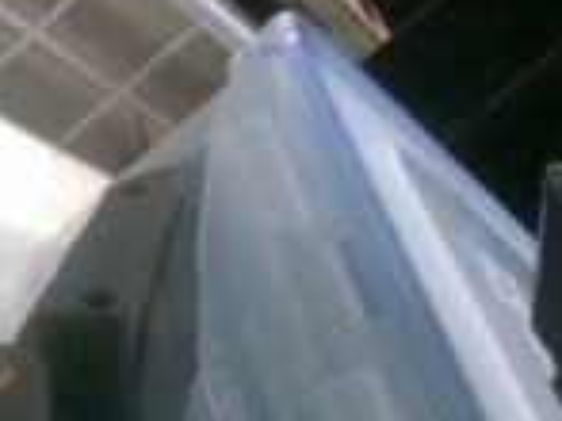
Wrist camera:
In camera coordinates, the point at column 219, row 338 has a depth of 118 mm.
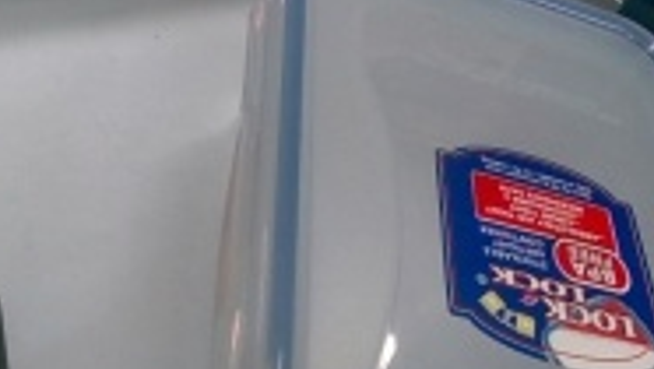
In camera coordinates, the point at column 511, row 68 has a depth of 203 mm.
